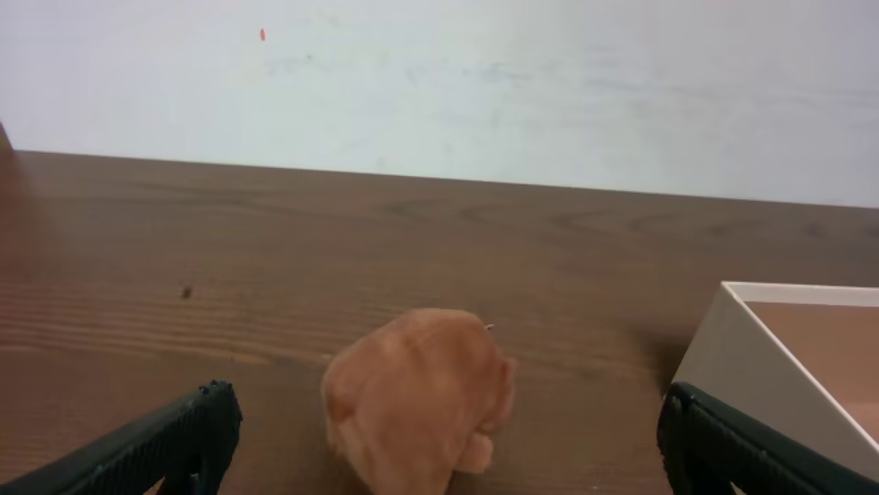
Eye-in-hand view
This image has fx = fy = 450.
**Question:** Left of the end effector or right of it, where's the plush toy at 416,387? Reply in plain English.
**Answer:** With the gripper as reference, the plush toy at 416,387 sits to the left.

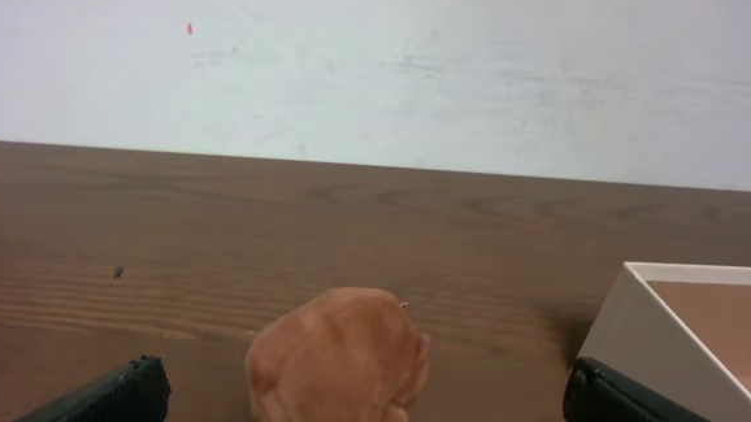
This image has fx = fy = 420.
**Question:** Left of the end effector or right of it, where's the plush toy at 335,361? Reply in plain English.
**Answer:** With the gripper as reference, the plush toy at 335,361 sits to the left.

